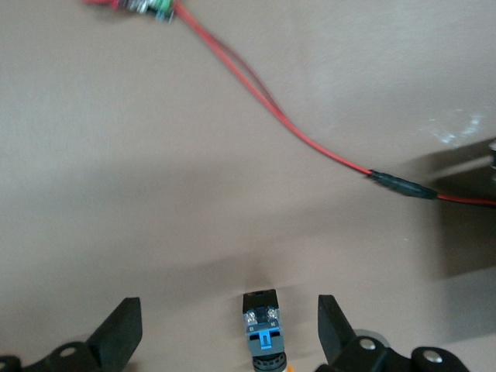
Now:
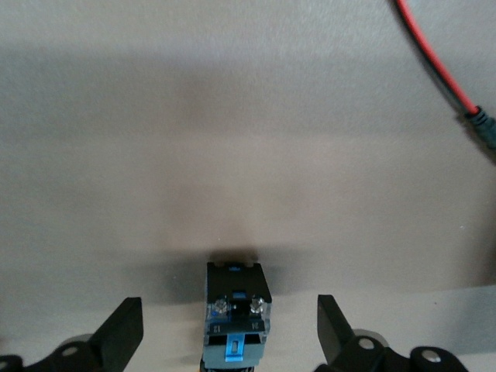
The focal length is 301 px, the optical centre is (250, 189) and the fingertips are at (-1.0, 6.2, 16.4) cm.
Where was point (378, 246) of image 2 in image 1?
[352, 263]
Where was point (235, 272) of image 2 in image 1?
[260, 296]
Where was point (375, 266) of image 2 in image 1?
[356, 277]
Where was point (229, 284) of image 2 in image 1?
[255, 303]
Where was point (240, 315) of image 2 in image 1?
[262, 317]
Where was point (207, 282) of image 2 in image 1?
[243, 304]
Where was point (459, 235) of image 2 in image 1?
[407, 245]
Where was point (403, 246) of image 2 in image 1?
[370, 260]
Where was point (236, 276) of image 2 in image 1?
[260, 298]
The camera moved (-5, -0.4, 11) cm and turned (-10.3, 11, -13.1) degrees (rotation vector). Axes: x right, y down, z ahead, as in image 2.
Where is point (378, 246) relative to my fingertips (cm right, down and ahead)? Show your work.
Match in image 1: (352, 263)
Lens distortion: small
With the camera's turn undone = (352, 263) rotated by (10.3, -11, 13.1) degrees = (277, 219)
Shift in x = 277 − 378 = -101 px
Pixels from centre = 277 − 250 = 27 px
Depth = (focal length × move right − pixels from centre × move ahead) ÷ shift = (301 × (-5) − 27 × 11) ÷ (-101) = (-1505 − 297) ÷ (-101) = -1802 ÷ (-101) = 17.8 cm
Right of the camera = (x − centre x) × depth ÷ focal length = (378 − 250) × 17.8 ÷ 301 = 7.6 cm
Down from the camera = (y − centre y) × depth ÷ focal length = (246 − 189) × 17.8 ÷ 301 = 3.4 cm
Offset = (right, down, depth) − fingertips = (7.6, 3.4, 17.8) − (-1.0, 6.2, 16.4) = (8.6, -2.8, 1.4) cm
Between the fingers? no
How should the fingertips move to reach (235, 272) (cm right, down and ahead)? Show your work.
Match in image 1: (260, 296)
Lens distortion: small
With the camera's turn undone = (260, 296) rotated by (10.3, -11, 13.1) degrees = (185, 233)
Shift in x = 185 − 235 = -50 px
Pixels from centre = 185 − 250 = -65 px
Depth = (focal length × move right − pixels from centre × move ahead) ÷ shift = (301 × (-5) − (-65) × 11) ÷ (-50) = (-1505 − (-715)) ÷ (-50) = -790 ÷ (-50) = 15.8 cm
Right of the camera = (x − centre x) × depth ÷ focal length = (235 − 250) × 15.8 ÷ 301 = -0.8 cm
Down from the camera = (y − centre y) × depth ÷ focal length = (272 − 189) × 15.8 ÷ 301 = 4.4 cm
Offset = (right, down, depth) − fingertips = (-0.8, 4.4, 15.8) − (-1.0, 6.2, 16.4) = (0.2, -1.8, -0.6) cm
Between the fingers? no
